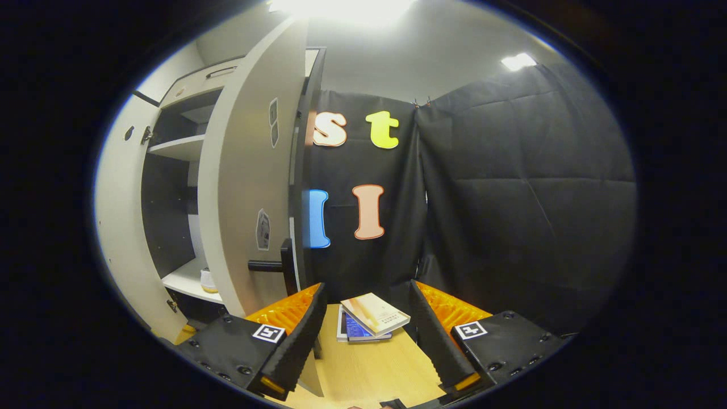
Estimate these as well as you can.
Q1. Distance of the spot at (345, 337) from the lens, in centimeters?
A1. 49.8

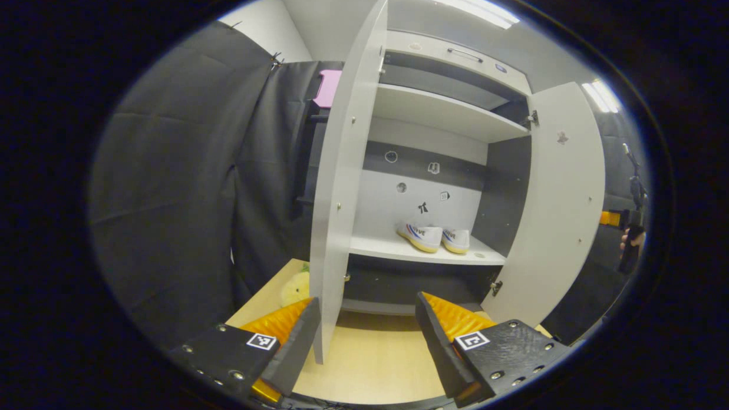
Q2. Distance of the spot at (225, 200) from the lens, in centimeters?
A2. 75.6

